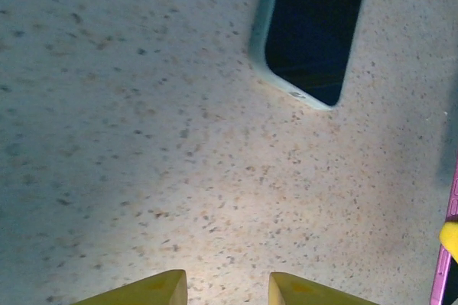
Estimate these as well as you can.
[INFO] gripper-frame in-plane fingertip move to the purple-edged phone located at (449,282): Right 16.2cm, down 9.2cm.
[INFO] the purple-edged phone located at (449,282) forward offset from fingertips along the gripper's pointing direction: 9.2cm.
